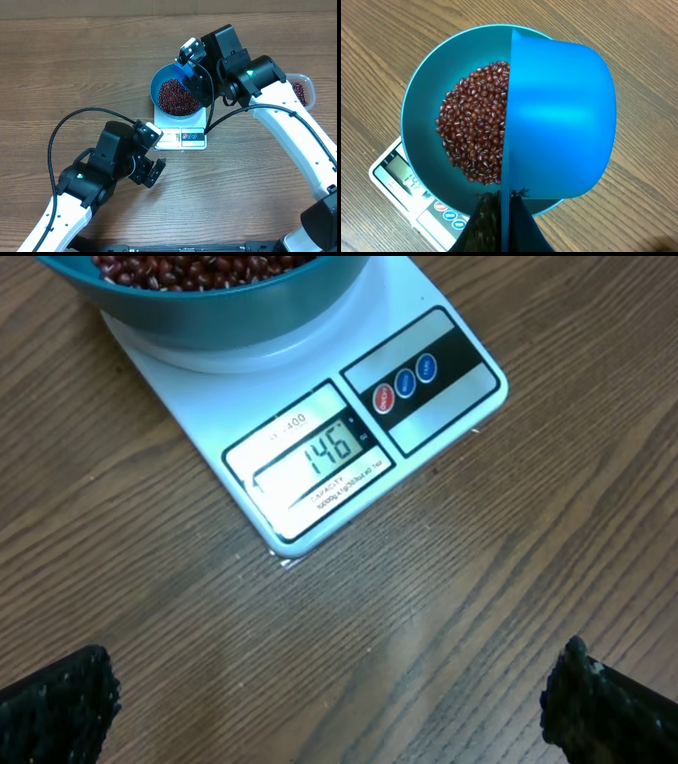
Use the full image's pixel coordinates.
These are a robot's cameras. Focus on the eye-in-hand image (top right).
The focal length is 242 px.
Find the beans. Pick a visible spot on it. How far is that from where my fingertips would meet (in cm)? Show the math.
Where the fingertips would meet: pixel (506, 205), depth ≈ 9.5 cm
Beans: pixel (475, 126), depth ≈ 24.3 cm
Ahead = object depth − fingertip depth = 24.3 − 9.5 = 14.8 cm
Right of the fingertips ≈ -3.2 cm
Down from the fingertips ≈ -2.6 cm
Distance = √(ahead² + right² + down²) = √(14.8² + (-3.2)² + (-2.6)²) = 15.4 cm
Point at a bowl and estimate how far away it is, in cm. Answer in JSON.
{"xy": [423, 111], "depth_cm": 22.4}
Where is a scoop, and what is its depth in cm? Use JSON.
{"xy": [561, 118], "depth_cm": 10.2}
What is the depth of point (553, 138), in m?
0.102
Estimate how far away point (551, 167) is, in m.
0.105
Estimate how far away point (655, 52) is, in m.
0.325
